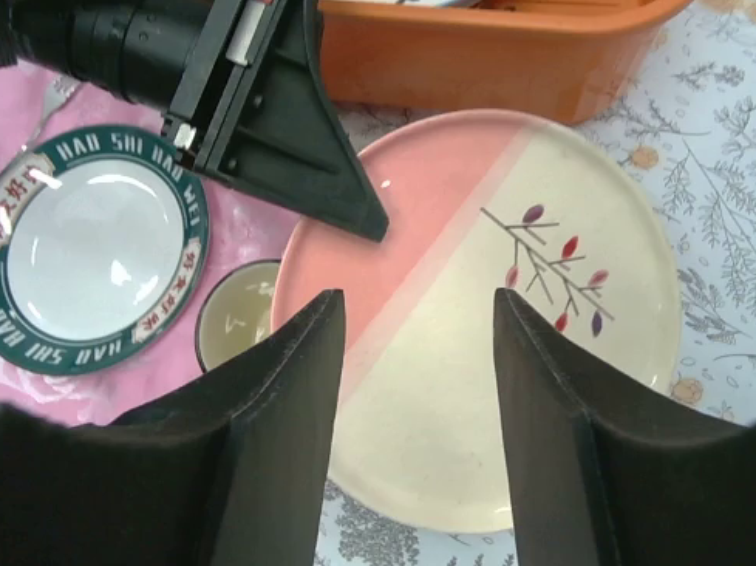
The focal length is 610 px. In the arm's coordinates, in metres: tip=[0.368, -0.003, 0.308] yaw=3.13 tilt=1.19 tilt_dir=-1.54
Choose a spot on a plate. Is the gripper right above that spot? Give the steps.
Plate: pixel (85, 254)
Going straight down, the gripper lands at: (450, 367)
Gap right in the picture ≈ -0.293 m
Gap up in the picture ≈ 0.099 m
Picture right, in the arm's axes = (cos(yaw), sin(yaw)) = (cos(3.13), sin(3.13)) = (-1.000, 0.012)
Picture up, in the arm's axes = (-sin(yaw), cos(yaw)) = (-0.012, -1.000)
Move = gap right × picture right + gap up × picture up = -0.293 × (-1.000, 0.012) + 0.099 × (-0.012, -1.000) = (0.292, -0.103) m
Goal = tip + move = (0.368, -0.003) + (0.292, -0.103) = (0.660, -0.106) m
Length of the move = √(0.292² + (-0.103)²) = 0.310 m
Lined up (within 0.02 m)? 0.310 ≥ 0.02, so no
